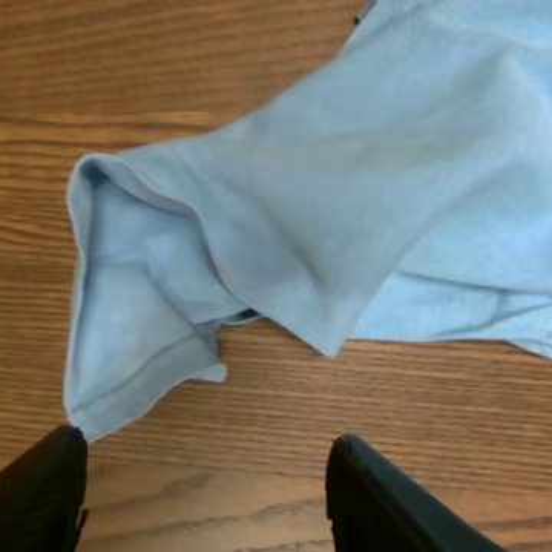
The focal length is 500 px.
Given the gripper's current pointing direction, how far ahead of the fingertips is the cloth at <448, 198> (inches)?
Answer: 4.1 inches
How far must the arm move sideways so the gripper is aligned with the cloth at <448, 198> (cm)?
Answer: Right: 8.8 centimeters
